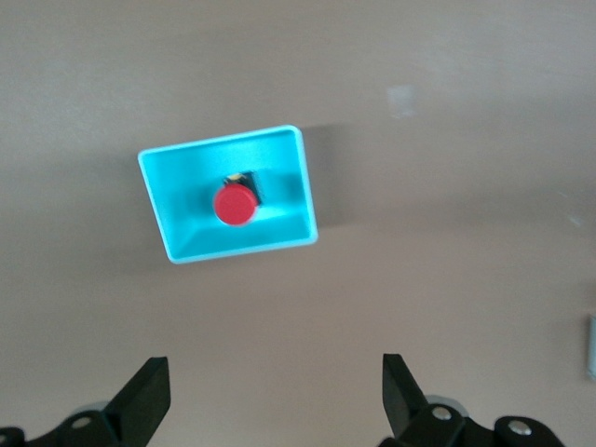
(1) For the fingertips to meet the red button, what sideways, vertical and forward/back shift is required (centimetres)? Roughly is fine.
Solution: left by 5; up by 7; forward by 16
